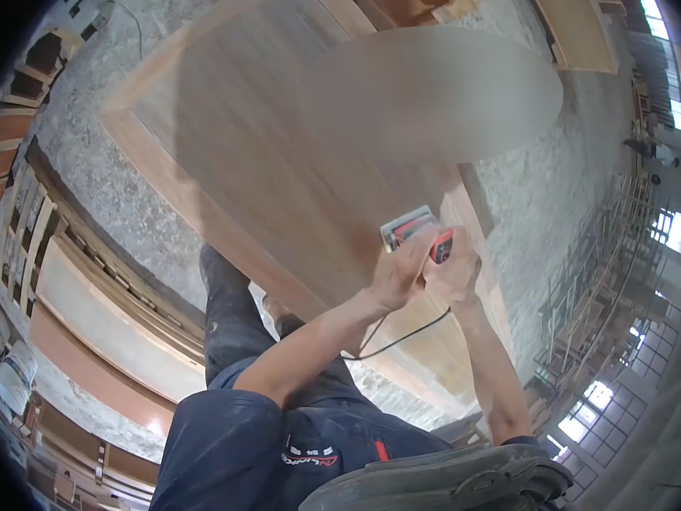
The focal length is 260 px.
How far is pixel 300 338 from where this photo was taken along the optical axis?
0.349 meters

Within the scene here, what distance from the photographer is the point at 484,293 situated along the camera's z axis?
718 mm

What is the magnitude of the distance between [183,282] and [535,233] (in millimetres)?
2623

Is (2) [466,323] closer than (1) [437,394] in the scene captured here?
Yes

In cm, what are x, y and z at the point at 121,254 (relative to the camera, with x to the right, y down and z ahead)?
(-100.6, -1.3, 88.9)

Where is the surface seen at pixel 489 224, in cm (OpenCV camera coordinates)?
(103.2, -22.4, 160.9)

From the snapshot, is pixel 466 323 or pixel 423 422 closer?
pixel 466 323

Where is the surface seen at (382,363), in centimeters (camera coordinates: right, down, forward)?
(10.5, 27.9, 63.5)

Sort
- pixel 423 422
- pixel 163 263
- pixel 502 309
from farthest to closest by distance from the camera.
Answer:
1. pixel 423 422
2. pixel 163 263
3. pixel 502 309

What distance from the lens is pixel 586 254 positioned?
2679 millimetres

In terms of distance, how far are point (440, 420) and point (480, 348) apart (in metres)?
3.018

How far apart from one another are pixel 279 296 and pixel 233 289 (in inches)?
7.90

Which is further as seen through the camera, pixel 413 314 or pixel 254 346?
pixel 413 314

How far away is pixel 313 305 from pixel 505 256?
6.326 feet

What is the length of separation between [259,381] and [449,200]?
1.654 ft

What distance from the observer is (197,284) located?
1054 millimetres

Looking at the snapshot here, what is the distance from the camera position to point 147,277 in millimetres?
977

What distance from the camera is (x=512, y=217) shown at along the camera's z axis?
1.676 meters

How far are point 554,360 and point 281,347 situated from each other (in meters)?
6.016

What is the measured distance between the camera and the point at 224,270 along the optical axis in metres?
0.630

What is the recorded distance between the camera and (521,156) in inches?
58.95

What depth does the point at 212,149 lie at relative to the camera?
0.337 meters

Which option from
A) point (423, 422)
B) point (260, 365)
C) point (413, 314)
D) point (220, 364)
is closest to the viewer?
point (260, 365)
